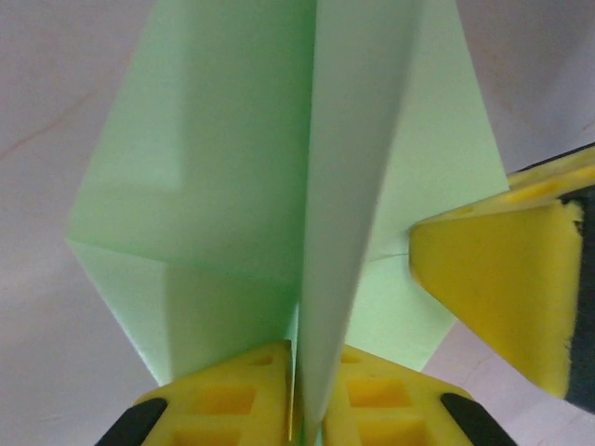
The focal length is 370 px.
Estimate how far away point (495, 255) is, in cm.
6.8
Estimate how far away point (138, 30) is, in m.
0.074
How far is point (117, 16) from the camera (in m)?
0.072
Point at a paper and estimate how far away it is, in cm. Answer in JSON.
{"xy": [191, 200], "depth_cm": 8.5}
